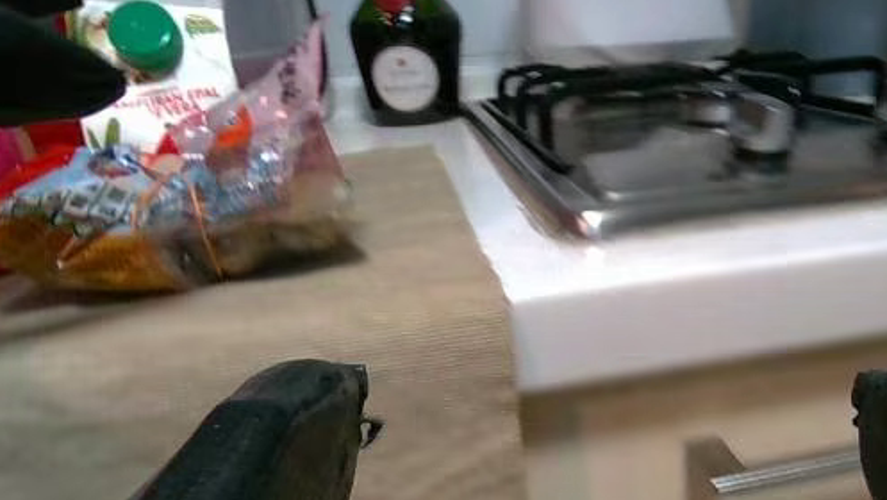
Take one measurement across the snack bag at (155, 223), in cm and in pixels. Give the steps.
Physical size: about 10.7 cm
Edge pixels: (43, 282), (325, 135)
Apparent size = sqrt((325 - 43)^2 + (282 - 135)^2) = 318 px
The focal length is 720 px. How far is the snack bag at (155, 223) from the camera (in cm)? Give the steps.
Distance = focal length * physical size / apparent size = 720 * 10.7 / 318 = 24.2 cm
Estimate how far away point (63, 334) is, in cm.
22.9
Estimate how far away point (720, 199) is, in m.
0.302
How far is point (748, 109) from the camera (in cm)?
32.9
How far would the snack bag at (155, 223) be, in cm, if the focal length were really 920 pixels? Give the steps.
Distance = focal length * physical size / apparent size = 920 * 10.7 / 318 = 31.0 cm
